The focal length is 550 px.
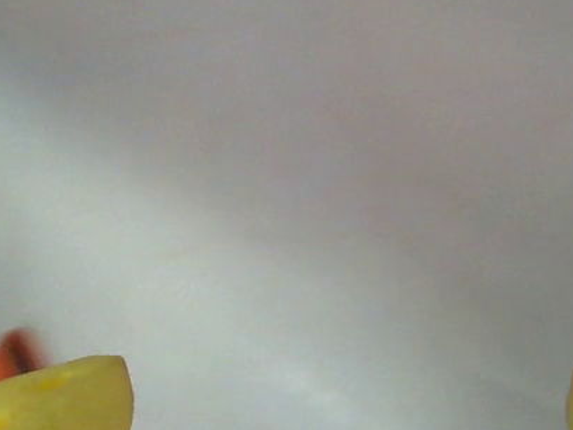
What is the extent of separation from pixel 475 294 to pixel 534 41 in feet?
0.245

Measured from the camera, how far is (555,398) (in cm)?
14.4

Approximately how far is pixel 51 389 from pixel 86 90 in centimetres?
19.2

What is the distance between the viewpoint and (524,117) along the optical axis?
15.0 centimetres

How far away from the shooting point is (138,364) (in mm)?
227

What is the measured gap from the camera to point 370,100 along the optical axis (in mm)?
176

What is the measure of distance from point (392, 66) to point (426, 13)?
19mm

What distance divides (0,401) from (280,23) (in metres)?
0.153

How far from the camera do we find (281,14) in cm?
19.5

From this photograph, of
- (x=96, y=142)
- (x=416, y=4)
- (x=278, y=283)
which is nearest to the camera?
(x=416, y=4)

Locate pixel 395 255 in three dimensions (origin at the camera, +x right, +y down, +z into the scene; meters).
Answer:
(0.034, 0.012, 0.170)

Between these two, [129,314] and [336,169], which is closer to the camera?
[336,169]

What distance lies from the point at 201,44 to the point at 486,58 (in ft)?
0.363

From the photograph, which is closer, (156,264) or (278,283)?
(278,283)

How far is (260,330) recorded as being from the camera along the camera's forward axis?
19.6cm

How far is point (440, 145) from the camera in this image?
163 mm

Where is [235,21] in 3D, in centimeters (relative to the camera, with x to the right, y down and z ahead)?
(-1.9, -7.2, 20.6)

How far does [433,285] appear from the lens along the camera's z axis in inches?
6.43

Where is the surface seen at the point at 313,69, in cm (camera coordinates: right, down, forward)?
(1.0, -5.0, 18.7)

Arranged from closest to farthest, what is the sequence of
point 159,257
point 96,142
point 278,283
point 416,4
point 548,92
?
point 548,92 → point 416,4 → point 278,283 → point 159,257 → point 96,142

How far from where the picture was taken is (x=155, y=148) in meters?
0.226

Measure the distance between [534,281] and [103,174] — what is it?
17.7 centimetres

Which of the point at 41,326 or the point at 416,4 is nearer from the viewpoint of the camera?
the point at 416,4
